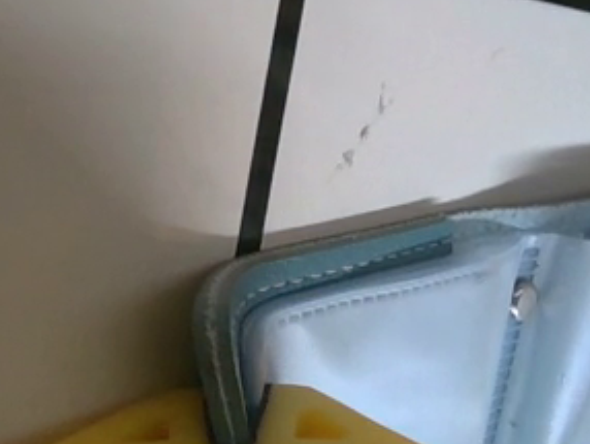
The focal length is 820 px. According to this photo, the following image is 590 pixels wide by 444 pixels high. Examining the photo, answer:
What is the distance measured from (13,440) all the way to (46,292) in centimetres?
1.5

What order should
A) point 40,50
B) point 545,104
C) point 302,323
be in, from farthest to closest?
point 545,104, point 302,323, point 40,50

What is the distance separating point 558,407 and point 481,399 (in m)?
0.025

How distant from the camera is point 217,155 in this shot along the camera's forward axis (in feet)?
0.282

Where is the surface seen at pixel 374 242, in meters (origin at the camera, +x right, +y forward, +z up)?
(0.010, 0.105, -0.002)

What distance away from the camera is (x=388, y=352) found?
0.359 feet

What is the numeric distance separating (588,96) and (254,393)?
8.9 cm

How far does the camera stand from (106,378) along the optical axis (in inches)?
3.33

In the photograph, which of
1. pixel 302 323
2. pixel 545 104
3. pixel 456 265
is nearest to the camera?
pixel 302 323

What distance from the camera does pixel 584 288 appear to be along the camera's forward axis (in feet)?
0.474

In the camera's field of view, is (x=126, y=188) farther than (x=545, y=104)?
No

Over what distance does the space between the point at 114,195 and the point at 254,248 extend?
0.072 feet

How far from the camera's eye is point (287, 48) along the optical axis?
89 mm

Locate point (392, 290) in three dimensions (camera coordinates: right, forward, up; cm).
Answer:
(1.2, 10.6, -0.8)

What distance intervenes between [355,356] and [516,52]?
0.053 metres

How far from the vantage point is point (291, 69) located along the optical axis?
9.0cm

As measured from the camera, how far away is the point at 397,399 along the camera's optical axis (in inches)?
4.49

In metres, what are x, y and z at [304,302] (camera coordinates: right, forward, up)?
(0.001, 0.094, -0.009)

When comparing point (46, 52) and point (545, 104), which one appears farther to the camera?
point (545, 104)

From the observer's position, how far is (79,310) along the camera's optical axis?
7.9cm

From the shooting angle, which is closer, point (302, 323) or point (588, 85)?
point (302, 323)

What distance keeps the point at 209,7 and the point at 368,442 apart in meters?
0.045

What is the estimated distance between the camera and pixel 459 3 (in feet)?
0.359
